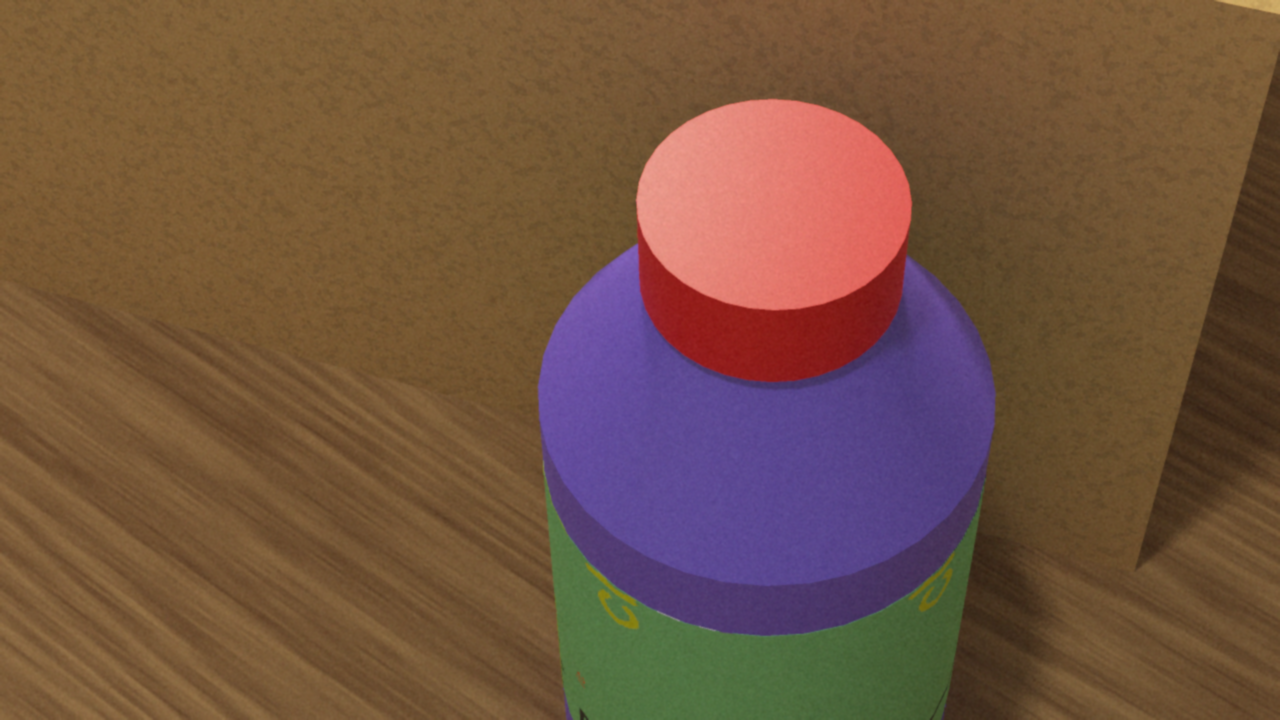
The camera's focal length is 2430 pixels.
The camera sees the surface at column 550, row 420 at a depth of 0.290 m.
Measured point to point, the surface at column 1118, row 279 and the bottle at pixel column 764, row 439 are 0.071 m apart.
The distance from the camera to the bottle at pixel column 764, row 439 is 0.271 m.
A straight line from the surface at column 343, row 640 to the surface at column 1218, row 284 would be 0.156 m long.
Of the surface at column 817, row 262 and the surface at column 342, row 203, the camera is closer to the surface at column 817, row 262.
The z-distance from the camera to the surface at column 1118, row 279 is 0.319 m.
